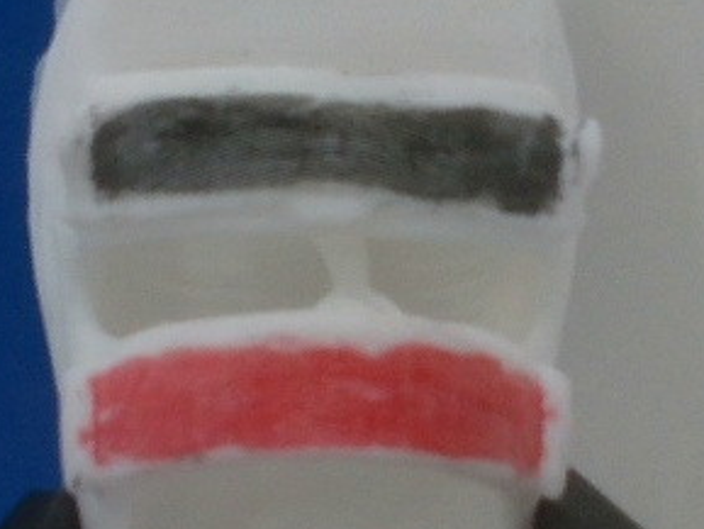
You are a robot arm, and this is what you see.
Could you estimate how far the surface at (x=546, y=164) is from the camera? The surface at (x=546, y=164) is at a depth of 98 mm.
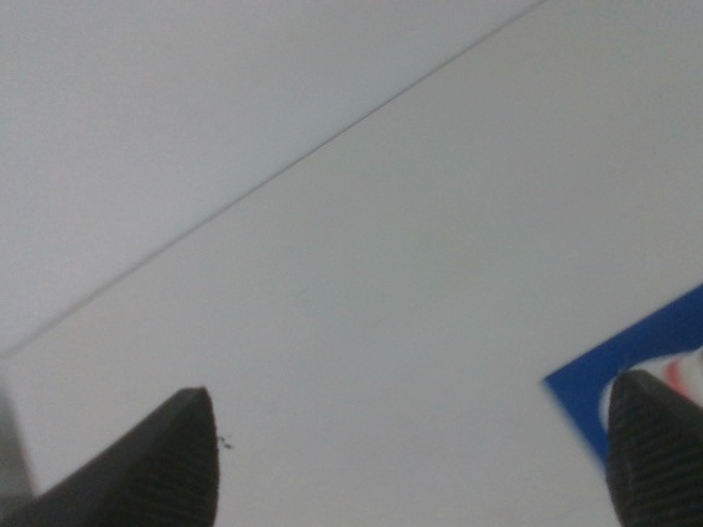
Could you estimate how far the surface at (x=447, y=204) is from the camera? The surface at (x=447, y=204) is at a depth of 548 mm.
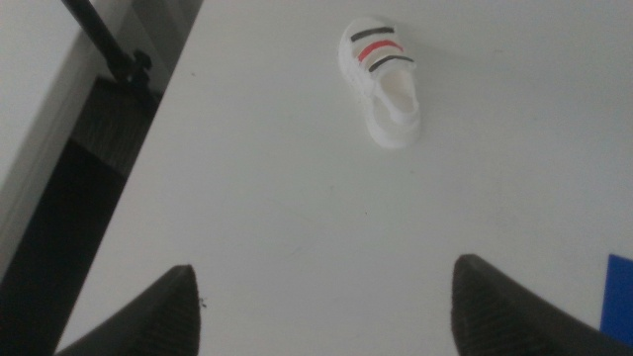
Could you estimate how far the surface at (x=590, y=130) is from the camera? The surface at (x=590, y=130) is at a depth of 413 mm.
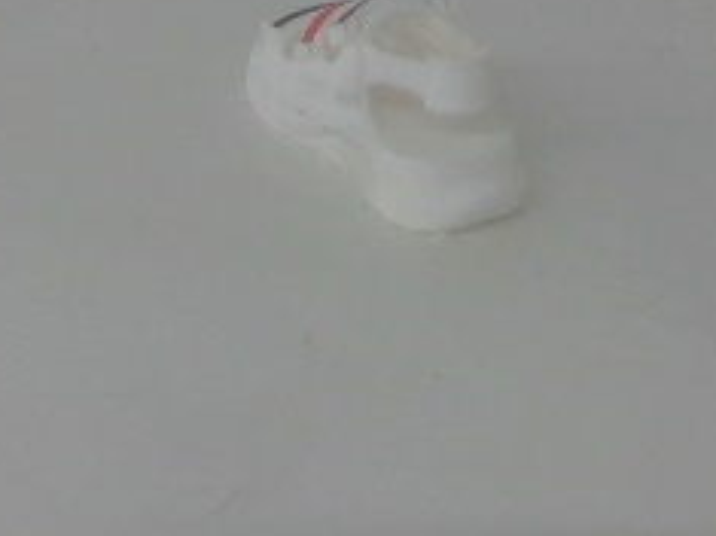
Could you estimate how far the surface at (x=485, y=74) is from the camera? The surface at (x=485, y=74) is at a depth of 402 mm.
